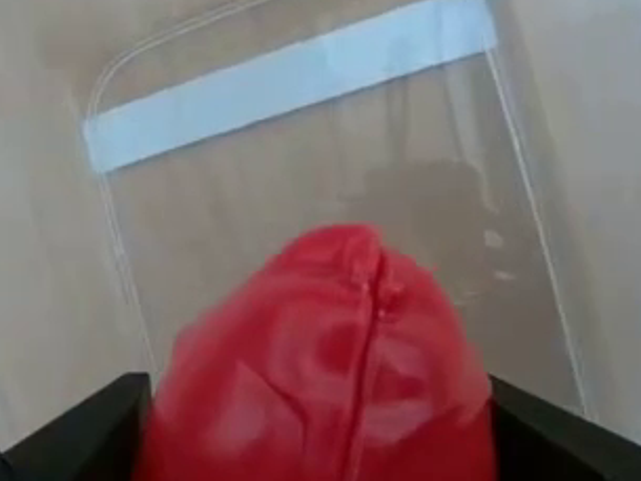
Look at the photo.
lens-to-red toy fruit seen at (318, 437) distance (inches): 3
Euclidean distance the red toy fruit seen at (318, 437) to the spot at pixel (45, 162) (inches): 4
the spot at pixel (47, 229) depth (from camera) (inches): 6
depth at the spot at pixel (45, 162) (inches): 6
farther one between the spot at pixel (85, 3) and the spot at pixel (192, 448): spot at pixel (85, 3)
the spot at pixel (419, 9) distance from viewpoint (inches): 5
